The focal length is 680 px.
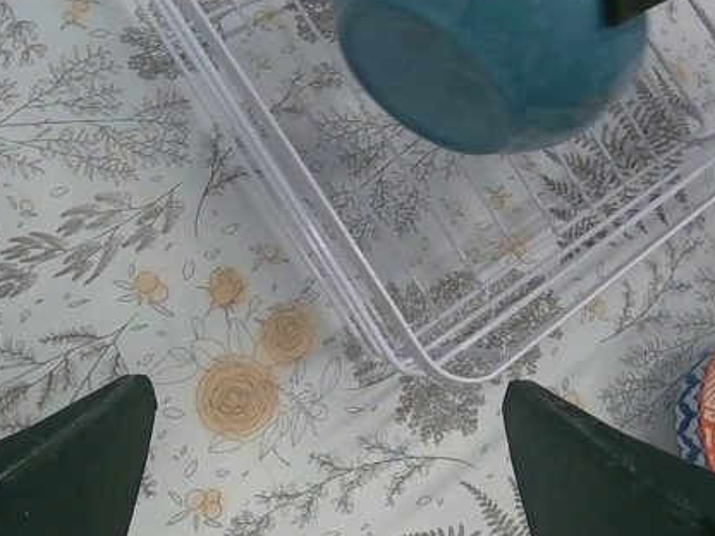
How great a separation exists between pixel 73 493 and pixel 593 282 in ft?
1.162

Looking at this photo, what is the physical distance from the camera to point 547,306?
0.391m

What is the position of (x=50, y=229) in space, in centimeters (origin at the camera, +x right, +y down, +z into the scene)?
(-14.8, -1.9, 32.2)

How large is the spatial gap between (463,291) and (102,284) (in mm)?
190

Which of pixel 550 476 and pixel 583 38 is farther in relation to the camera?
pixel 583 38

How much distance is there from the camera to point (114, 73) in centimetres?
35.1

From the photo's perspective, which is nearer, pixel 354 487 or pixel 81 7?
pixel 354 487

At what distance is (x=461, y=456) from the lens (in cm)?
35.3

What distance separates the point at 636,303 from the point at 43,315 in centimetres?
33.0

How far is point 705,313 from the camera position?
0.422 m

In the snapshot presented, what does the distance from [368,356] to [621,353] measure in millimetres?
155

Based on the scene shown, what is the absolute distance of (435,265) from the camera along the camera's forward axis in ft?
1.234

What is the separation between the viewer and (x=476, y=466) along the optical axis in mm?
354

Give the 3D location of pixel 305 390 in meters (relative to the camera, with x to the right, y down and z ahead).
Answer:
(-0.027, 0.062, 0.338)

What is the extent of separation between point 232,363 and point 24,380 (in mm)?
96

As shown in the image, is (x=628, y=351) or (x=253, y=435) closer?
(x=253, y=435)

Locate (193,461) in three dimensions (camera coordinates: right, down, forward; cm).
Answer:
(-7.8, 9.2, 31.4)

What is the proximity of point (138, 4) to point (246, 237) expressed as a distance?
0.140 metres

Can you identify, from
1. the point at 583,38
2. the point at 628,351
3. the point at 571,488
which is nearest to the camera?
the point at 571,488

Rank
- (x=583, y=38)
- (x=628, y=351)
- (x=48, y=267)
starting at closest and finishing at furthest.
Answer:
1. (x=583, y=38)
2. (x=48, y=267)
3. (x=628, y=351)

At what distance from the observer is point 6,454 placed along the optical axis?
0.309ft

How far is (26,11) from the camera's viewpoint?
1.134 feet

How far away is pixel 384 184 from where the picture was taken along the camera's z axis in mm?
379
